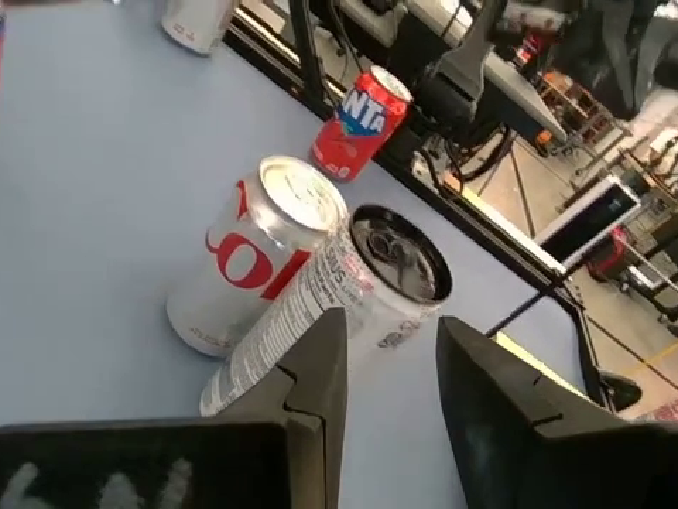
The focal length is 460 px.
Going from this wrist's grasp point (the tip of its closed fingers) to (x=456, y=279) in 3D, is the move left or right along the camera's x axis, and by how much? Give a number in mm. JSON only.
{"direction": "right", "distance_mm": 132}

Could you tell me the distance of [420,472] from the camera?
0.334 metres

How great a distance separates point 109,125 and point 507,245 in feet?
1.865

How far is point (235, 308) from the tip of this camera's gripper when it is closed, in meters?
0.171

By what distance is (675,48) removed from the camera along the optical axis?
1.055ft

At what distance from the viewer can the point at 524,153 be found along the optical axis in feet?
12.660

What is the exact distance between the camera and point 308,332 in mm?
90

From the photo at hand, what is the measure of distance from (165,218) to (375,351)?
8.90 inches

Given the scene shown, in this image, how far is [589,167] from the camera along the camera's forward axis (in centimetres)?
380.9

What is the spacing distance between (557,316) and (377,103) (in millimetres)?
416

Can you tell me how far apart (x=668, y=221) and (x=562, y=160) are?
3.188ft

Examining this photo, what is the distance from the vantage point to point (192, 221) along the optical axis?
36.8cm

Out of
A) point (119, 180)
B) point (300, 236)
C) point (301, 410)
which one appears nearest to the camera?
point (301, 410)

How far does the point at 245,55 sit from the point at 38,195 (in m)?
0.404

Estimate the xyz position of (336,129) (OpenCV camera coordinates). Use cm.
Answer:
(-0.2, -13.9, 51.0)

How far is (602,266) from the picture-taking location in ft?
11.902

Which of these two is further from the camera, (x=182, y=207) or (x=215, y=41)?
(x=215, y=41)

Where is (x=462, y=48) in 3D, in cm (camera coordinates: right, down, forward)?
(15.7, -26.1, 57.5)

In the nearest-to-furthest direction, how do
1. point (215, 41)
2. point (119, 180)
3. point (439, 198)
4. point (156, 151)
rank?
point (119, 180)
point (156, 151)
point (215, 41)
point (439, 198)

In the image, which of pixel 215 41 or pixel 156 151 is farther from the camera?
pixel 215 41

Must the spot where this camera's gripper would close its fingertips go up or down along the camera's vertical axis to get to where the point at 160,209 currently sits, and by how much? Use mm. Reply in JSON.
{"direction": "up", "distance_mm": 53}

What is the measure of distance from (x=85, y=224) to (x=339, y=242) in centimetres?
20.8

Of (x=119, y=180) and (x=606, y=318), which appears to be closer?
(x=119, y=180)

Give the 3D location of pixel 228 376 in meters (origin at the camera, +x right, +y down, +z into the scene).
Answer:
(-0.059, 0.065, 0.247)

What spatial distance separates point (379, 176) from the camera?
627 mm

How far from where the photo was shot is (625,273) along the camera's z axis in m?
3.587

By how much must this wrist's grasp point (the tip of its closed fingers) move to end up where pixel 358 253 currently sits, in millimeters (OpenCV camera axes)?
(-7, -19, 71)
